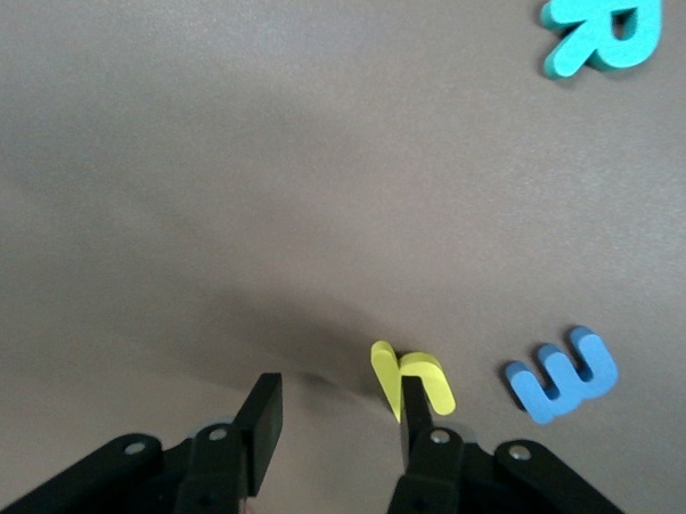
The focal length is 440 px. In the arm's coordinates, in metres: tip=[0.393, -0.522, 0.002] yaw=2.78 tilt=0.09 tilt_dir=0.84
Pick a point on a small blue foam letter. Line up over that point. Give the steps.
Small blue foam letter: pixel (573, 388)
Going straight down, the gripper lands at: (343, 397)
Offset right in the picture ≈ 0.086 m
Offset up in the picture ≈ 0.009 m
Picture right, in the arm's axes = (cos(yaw), sin(yaw)) = (cos(2.78), sin(2.78)) = (-0.935, 0.354)
Picture up, in the arm's axes = (-sin(yaw), cos(yaw)) = (-0.354, -0.935)
Move = offset right × picture right + offset up × picture up = 0.086 × (-0.935, 0.354) + 0.009 × (-0.354, -0.935) = (-0.084, 0.022) m
Goal = tip + move = (0.393, -0.522) + (-0.084, 0.022) = (0.309, -0.500) m
Distance to move = √((-0.084)² + 0.022²) = 0.087 m
Lined up already (within 0.02 m)? 0.087 ≥ 0.02, so no
